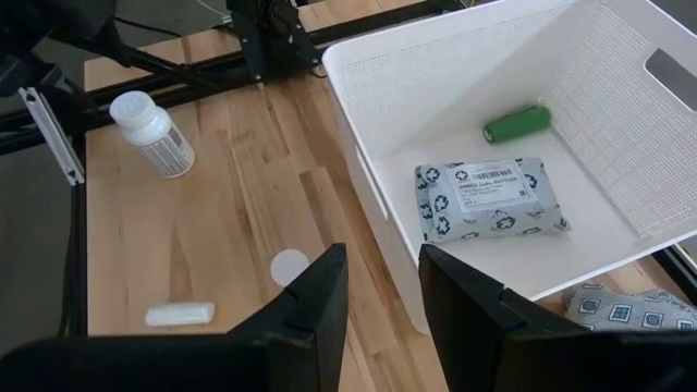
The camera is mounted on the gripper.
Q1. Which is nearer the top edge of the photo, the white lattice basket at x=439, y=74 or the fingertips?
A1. the white lattice basket at x=439, y=74

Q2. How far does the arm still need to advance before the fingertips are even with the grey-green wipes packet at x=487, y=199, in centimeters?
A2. 33.6

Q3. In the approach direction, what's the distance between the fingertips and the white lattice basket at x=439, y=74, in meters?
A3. 0.375

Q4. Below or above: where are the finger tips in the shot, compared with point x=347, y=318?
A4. above

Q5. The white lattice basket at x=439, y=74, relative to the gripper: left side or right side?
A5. right

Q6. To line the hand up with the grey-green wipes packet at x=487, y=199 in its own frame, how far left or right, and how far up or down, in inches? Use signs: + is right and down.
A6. 6.4, 4.4

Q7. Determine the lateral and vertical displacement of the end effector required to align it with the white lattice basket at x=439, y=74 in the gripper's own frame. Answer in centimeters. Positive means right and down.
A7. 9.5, -4.3

